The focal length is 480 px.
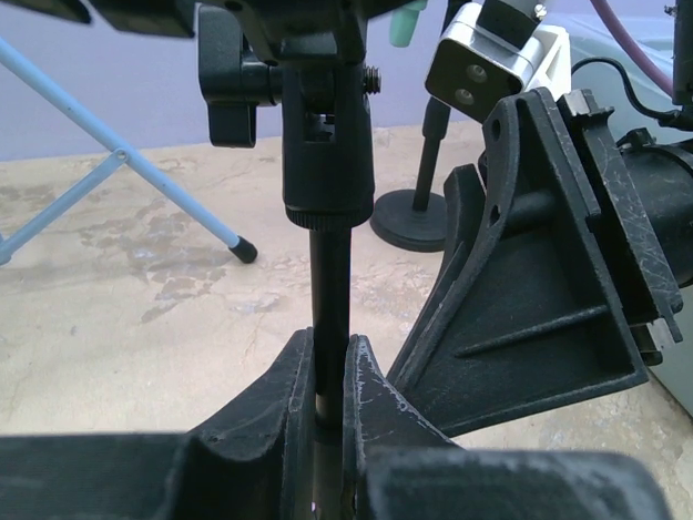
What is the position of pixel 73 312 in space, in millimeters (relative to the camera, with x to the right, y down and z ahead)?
(-236, 45, 417)

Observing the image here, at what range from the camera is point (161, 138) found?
0.667m

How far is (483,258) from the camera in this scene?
0.157m

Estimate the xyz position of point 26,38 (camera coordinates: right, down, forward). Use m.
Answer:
(-0.365, -0.253, 0.550)

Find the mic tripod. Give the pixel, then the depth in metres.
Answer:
[328,139], 0.101 metres

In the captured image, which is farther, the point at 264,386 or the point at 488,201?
the point at 488,201

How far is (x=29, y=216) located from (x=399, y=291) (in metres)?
0.405

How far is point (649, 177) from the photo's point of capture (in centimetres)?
16.8

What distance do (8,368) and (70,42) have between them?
399 mm

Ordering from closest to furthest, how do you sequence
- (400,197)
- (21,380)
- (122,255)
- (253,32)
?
(253,32) → (21,380) → (122,255) → (400,197)

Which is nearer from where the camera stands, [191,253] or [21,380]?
[21,380]

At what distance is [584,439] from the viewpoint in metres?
0.348

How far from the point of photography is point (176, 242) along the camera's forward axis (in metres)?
0.502

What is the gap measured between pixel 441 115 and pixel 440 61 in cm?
26.9

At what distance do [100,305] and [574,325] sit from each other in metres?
0.399

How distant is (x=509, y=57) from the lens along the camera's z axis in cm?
19.6

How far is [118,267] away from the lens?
465 millimetres

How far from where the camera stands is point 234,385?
1.212 feet
